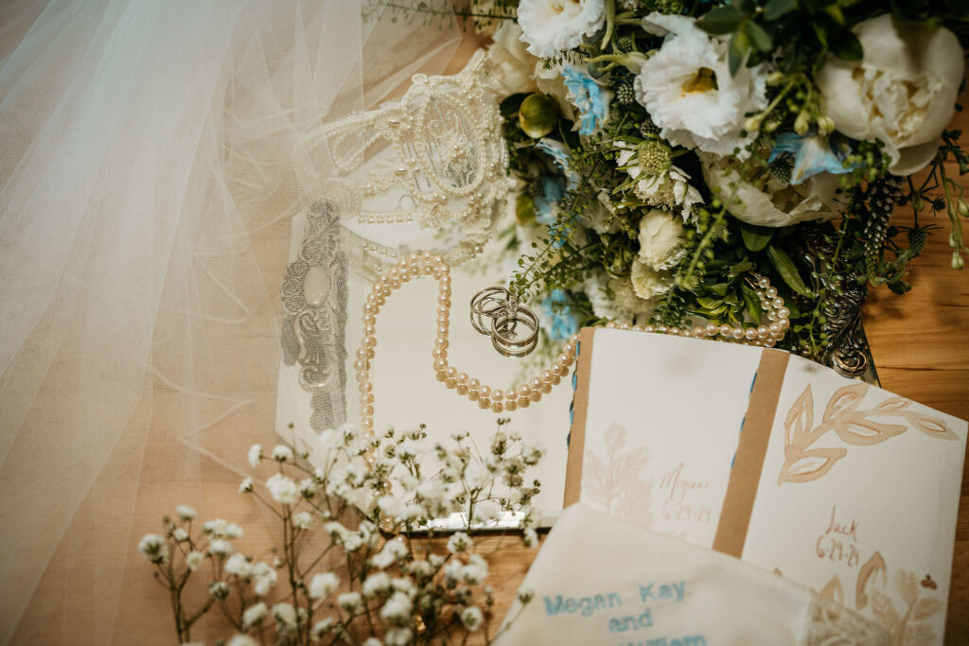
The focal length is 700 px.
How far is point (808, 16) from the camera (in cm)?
21.4
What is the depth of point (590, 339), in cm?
29.3
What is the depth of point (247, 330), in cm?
27.1
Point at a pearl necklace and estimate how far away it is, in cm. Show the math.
Location: (555, 368)
Opposite edges: (358, 349), (788, 325)
Apparent span = √((788 - 358)² + (349 - 325)²) = 431 px
Physical span ≈ 19.0 cm
Depth = focal length × physical span / apparent span = 700 × 19.0 / 431 = 30.9 cm
